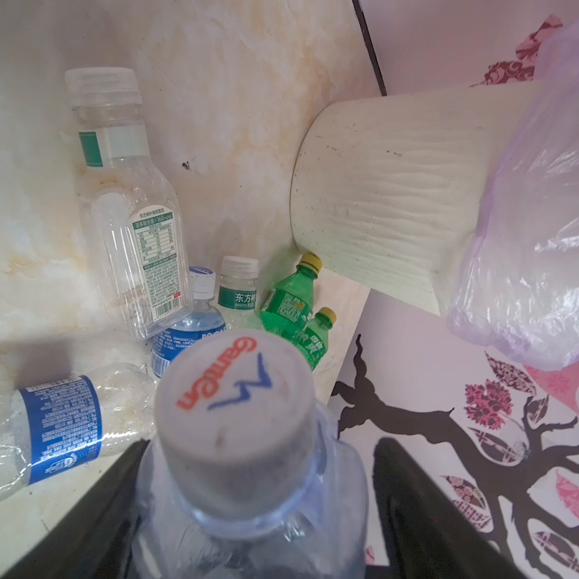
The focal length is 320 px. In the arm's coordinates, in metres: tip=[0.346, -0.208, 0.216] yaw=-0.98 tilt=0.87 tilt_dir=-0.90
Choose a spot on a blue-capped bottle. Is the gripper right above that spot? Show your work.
Blue-capped bottle: pixel (202, 322)
Going straight down, the gripper lands at: (258, 462)
Error right in the image: about 0.105 m, ignoring height (the point only appears left of the landing spot because of the viewpoint)
Error up in the image: about -0.062 m, ignoring height (the point only appears above the landing spot because of the viewpoint)
Image right, in the arm's axes = (cos(yaw), sin(yaw)) = (cos(-0.98), sin(-0.98)) = (0.557, -0.830)
Image up, in the arm's axes = (-sin(yaw), cos(yaw)) = (0.830, 0.557)
Move = error right * image right + error up * image up = 0.105 * (0.557, -0.830) + (-0.062) * (0.830, 0.557) = (0.007, -0.122) m
New position = tip + move = (0.346, -0.208) + (0.007, -0.122) = (0.353, -0.330) m
Length of the move = sqrt(0.007^2 + (-0.122)^2) = 0.122 m
Lined up (within 0.02 m)? 0.122 >= 0.02, so no
